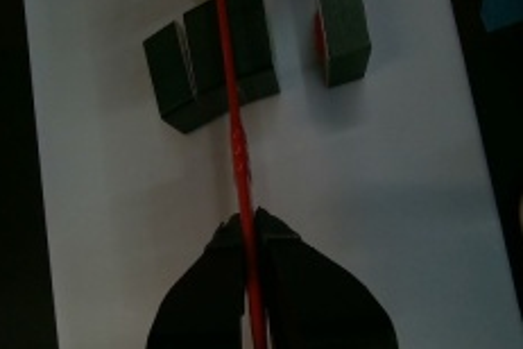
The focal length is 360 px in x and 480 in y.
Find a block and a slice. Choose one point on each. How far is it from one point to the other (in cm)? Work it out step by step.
Block: at (211, 60), depth ≈ 18.0 cm
Slice: at (340, 19), depth ≈ 17.1 cm
Gap across the image ≈ 6.4 cm
Depth gap = 18.0 - 17.1 = 0.9 cm
Total distance = √(gap across the image² + depth gap²) = √(6.4² + 0.9²) = 6.5 cm
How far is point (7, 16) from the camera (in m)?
0.26
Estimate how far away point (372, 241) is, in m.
0.20
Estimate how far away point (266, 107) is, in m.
0.22
